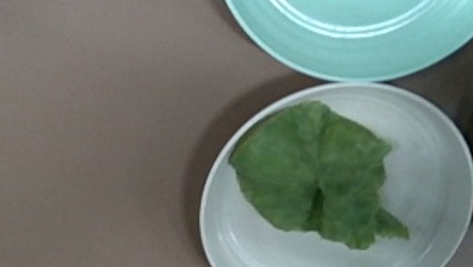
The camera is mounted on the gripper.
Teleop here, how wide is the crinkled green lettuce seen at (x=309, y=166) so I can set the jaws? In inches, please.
Around 3.9 inches across.
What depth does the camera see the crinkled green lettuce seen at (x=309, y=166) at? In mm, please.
444 millimetres, roughly.
